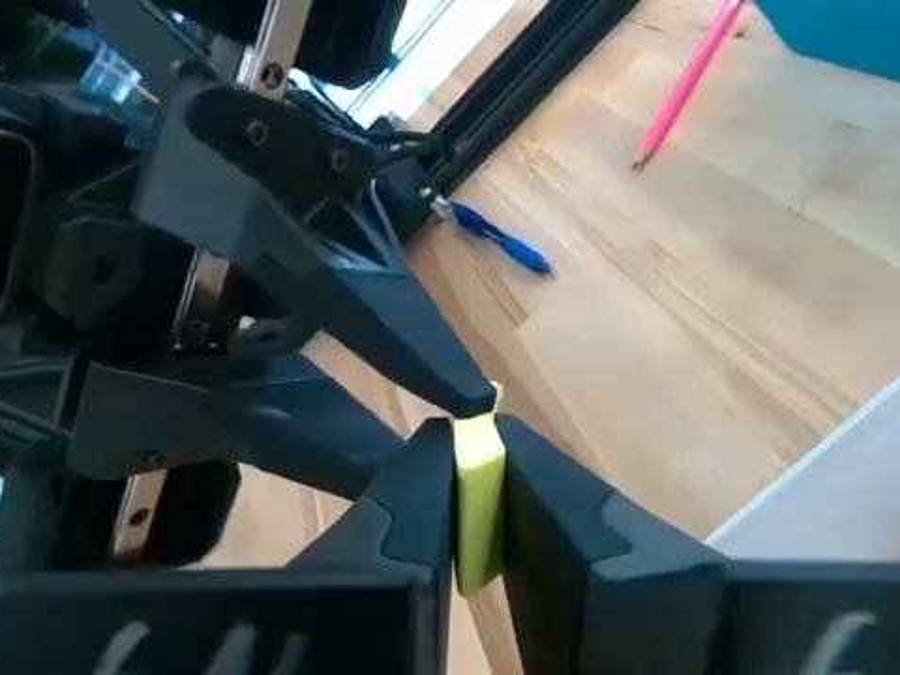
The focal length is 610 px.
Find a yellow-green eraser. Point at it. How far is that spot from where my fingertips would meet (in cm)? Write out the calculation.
Where the fingertips would meet: pixel (478, 441), depth: about 10.9 cm
Yellow-green eraser: pixel (479, 449), depth: about 9.0 cm
Ahead = object depth - fingertip depth = 9.0 - 10.9 = -1.9 cm
Right of the fingertips: about -0.2 cm
Down from the fingertips: about -0.2 cm
Distance = sqrt(ahead^2 + right^2 + down^2) = sqrt((-1.9)^2 + (-0.2)^2 + (-0.2)^2) = 1.9 cm
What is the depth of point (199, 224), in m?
0.123
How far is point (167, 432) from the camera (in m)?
0.138
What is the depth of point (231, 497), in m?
0.165
